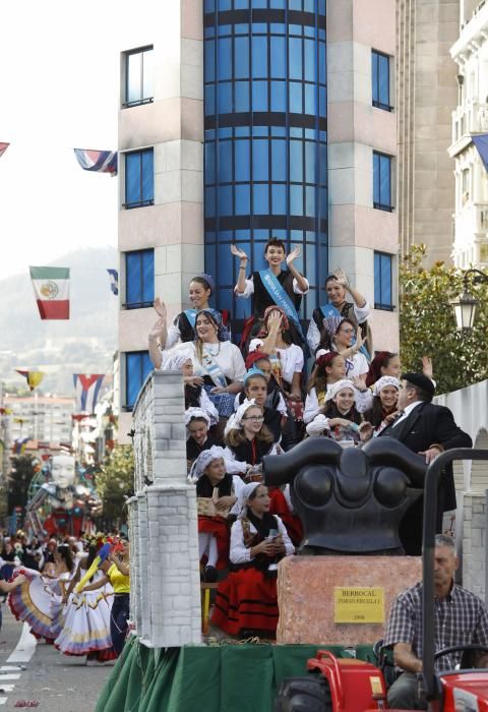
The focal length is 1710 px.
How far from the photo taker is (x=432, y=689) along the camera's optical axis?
7719 millimetres

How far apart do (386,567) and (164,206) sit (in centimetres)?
2875

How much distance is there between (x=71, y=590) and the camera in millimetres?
25984

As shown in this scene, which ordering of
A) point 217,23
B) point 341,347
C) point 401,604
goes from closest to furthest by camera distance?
point 401,604 → point 341,347 → point 217,23

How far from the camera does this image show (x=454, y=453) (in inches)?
294

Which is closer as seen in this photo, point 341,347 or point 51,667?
point 341,347

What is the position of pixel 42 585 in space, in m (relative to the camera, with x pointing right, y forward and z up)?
(-3.25, 27.61, -3.70)

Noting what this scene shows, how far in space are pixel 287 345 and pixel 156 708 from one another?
5140mm

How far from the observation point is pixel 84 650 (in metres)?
24.5

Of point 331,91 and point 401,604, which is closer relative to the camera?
point 401,604

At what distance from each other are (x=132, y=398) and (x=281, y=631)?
3110cm

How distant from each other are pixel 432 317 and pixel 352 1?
368 inches

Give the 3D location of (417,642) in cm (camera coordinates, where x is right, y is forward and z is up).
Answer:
(89, 876, -146)

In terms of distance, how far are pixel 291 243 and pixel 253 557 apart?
26745 millimetres

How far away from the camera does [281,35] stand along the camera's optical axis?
38656 millimetres

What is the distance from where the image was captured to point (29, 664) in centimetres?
2484

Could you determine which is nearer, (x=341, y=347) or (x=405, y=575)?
(x=405, y=575)

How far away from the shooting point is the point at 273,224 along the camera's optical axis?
40.4m

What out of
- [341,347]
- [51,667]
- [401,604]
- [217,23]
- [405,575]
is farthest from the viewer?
[217,23]

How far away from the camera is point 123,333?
43.8m

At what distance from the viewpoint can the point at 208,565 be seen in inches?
539

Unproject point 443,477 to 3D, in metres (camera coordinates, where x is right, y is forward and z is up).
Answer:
(1.50, 12.84, -0.91)

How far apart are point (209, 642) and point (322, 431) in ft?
9.06
